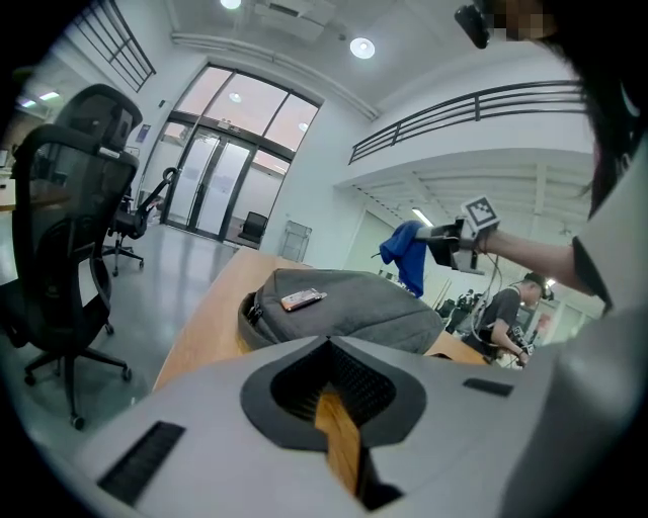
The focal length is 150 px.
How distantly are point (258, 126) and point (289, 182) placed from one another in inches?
67.91

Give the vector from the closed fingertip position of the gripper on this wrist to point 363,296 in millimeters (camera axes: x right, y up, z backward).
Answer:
(63, -14, -166)

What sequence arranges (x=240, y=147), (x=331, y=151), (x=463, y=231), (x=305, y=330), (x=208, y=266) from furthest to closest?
1. (x=331, y=151)
2. (x=240, y=147)
3. (x=208, y=266)
4. (x=463, y=231)
5. (x=305, y=330)

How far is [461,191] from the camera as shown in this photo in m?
1.988

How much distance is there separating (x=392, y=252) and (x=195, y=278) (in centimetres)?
210.9

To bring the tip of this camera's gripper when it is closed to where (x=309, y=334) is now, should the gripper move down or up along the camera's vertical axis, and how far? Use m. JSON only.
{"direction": "down", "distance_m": 0.042}

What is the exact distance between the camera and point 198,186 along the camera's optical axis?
2.770 meters

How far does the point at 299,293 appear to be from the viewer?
28.4cm

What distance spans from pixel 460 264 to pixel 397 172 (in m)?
2.492

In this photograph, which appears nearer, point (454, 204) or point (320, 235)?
point (454, 204)

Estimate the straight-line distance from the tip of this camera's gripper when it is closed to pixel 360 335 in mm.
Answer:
113

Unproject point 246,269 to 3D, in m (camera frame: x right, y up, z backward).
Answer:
(-0.278, -0.031, -0.500)

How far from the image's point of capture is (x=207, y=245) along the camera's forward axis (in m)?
2.731

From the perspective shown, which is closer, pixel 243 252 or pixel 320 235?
pixel 243 252

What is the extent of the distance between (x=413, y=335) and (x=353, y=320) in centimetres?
12.3

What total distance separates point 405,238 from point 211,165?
436.8 cm

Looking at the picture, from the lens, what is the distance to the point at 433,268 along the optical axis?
529.1 centimetres

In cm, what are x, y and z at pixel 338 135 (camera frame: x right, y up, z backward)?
(33.9, 338.3, -342.5)

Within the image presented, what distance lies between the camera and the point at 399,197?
341.8 cm

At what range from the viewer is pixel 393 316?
0.248 metres

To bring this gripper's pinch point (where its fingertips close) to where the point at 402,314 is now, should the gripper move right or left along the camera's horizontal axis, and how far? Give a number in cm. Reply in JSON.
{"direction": "right", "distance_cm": 13.4}

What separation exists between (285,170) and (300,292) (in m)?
4.103

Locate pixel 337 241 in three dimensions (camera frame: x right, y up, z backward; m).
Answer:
(0.321, 0.535, -4.181)

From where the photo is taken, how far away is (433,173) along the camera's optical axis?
1981 mm

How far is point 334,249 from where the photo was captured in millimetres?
4199

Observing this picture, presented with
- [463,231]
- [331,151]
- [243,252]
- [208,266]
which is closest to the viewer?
[463,231]

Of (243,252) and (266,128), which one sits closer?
(243,252)
